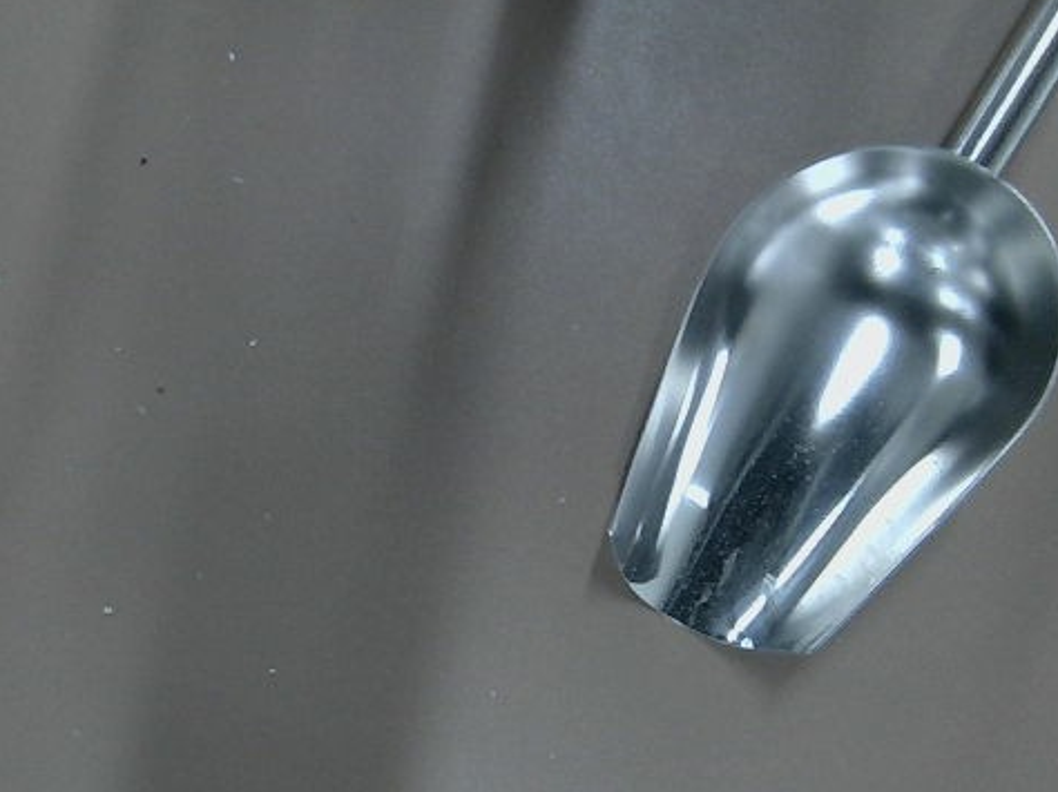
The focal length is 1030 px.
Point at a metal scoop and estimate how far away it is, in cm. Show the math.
Pixel: (851, 433)
Opposite edges: (745, 209), (1050, 387)
Size in the image = sqrt((1050 - 745)^2 + (387 - 209)^2) = 353 px
Actual size ≈ 9.5 cm
Depth = focal length * actual size / size in the image = 1030 * 9.5 / 353 = 27.7 cm
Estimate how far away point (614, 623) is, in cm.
32.2
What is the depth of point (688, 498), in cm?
30.2
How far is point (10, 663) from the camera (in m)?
0.328
